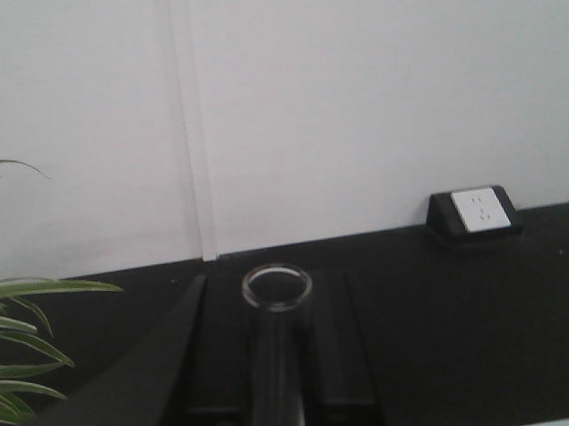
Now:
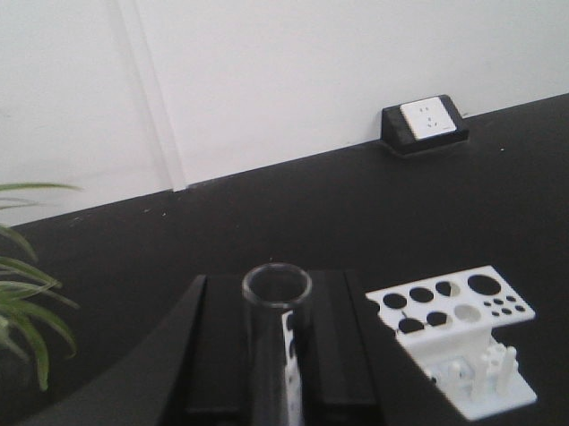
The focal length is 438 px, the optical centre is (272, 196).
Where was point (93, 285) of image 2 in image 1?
hidden
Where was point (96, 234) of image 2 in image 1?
[117, 304]
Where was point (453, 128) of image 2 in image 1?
[507, 222]
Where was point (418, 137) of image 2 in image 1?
[468, 229]
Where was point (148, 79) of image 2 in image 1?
[193, 146]
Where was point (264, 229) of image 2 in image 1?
hidden
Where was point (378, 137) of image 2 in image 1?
[424, 222]
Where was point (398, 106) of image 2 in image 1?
[448, 194]
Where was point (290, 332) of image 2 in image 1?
moved
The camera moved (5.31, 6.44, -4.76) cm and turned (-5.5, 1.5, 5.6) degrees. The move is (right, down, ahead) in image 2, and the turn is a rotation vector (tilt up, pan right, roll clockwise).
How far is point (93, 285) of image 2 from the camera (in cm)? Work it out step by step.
In image 1: hidden, so can't triangulate
Estimated depth ~ 65.8 cm
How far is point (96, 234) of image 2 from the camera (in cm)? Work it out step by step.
In image 1: (117, 304)
Lens distortion: small
With the camera's turn undone = (117, 304) rotated by (5.5, -1.5, -5.6) degrees = (116, 276)
Shift in y = 276 - 234 = 42 px
Pixels from centre = 276 - 196 = 80 px
Depth = (focal length * move down - pixels from centre * move ahead) / shift = (438 * 6.44 - 80 * (-4.76)) / 42 = (2820.72 - (-380.8)) / 42 = 3201.52 / 42 = 76.2 cm
